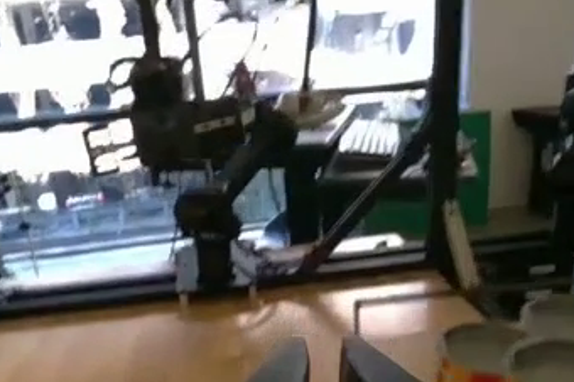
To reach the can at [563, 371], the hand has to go right.
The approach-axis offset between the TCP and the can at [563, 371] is 14.2 centimeters.
